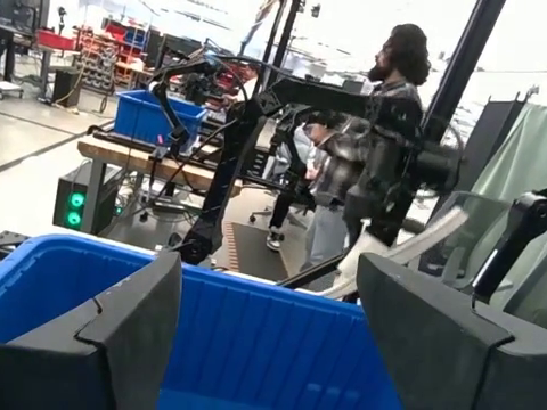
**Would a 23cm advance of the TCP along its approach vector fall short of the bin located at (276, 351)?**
yes

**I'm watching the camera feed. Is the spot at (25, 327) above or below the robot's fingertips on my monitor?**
below

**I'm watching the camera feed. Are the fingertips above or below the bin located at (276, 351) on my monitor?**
above

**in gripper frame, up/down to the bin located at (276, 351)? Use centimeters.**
31.2cm down

